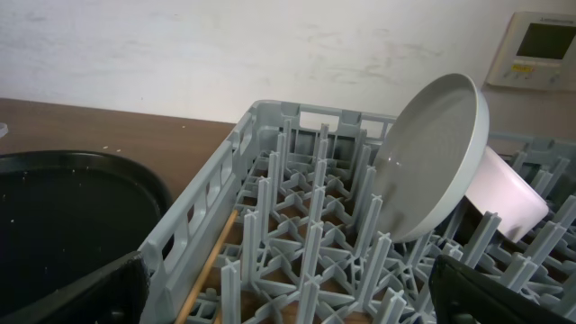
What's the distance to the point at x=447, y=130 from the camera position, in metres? 0.294 m
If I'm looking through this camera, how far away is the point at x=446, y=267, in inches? 3.4 in
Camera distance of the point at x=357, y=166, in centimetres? 38.0 cm
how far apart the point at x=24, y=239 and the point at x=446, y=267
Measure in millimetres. 398 mm
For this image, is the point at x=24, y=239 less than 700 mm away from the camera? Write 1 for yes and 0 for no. 1
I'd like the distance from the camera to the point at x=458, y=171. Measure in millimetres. 217 mm
